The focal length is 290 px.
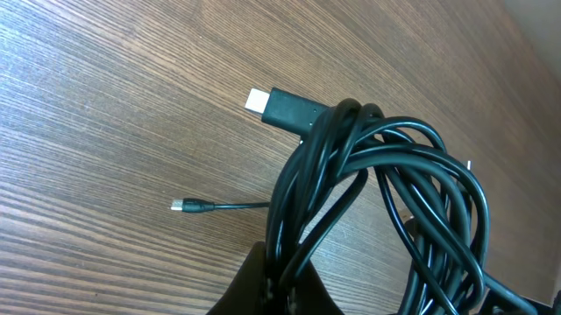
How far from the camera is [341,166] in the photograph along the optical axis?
0.087 metres

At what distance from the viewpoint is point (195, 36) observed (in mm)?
251

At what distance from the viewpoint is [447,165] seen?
9.6 centimetres

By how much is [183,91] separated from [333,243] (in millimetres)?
236

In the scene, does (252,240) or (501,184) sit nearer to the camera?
(252,240)

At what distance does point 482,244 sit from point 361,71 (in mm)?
276

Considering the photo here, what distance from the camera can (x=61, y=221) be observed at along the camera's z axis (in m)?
0.213

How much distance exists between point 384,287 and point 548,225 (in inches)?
19.65

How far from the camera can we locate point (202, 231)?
0.864 feet

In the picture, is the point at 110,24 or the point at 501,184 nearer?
the point at 110,24

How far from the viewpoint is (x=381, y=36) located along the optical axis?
1.168 feet

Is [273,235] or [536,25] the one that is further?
[536,25]

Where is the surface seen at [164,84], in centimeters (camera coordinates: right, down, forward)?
(-10.0, -6.3, 24.2)

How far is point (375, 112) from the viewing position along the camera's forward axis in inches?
3.81

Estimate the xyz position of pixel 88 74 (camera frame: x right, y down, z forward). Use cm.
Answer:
(-14.8, -6.4, 21.6)

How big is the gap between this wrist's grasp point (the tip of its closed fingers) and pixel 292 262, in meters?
0.020

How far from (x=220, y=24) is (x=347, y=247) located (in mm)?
284

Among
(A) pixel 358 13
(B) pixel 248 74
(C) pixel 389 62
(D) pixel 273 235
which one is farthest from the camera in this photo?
(C) pixel 389 62

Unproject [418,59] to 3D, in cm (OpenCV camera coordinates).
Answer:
(19.0, -13.6, 39.1)

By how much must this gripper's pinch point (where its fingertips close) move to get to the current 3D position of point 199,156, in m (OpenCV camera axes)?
(-0.073, -0.035, 0.164)

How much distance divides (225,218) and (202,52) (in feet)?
0.508

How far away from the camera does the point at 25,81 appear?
0.199m

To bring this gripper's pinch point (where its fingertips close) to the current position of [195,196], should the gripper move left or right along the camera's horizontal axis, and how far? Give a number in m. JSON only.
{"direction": "left", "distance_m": 0.077}

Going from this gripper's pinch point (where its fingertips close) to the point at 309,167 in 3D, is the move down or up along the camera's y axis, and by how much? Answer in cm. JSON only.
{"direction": "up", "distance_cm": 3.1}

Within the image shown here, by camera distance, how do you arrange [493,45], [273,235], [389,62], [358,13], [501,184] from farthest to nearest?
1. [501,184]
2. [493,45]
3. [389,62]
4. [358,13]
5. [273,235]

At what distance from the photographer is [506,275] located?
1.772 ft

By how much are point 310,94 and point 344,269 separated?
215 mm
